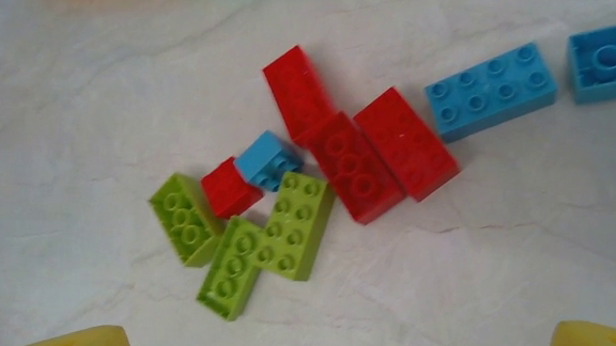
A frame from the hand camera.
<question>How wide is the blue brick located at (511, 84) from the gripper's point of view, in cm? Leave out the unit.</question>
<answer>3.5</answer>
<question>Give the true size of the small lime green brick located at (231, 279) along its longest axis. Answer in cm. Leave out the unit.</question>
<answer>6.3</answer>
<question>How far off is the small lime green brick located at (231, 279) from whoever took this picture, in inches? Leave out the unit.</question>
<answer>11.2</answer>
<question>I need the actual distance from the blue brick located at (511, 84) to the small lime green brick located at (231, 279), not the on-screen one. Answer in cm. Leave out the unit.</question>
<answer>21.0</answer>
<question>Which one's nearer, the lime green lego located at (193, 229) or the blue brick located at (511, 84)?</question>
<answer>blue brick</answer>
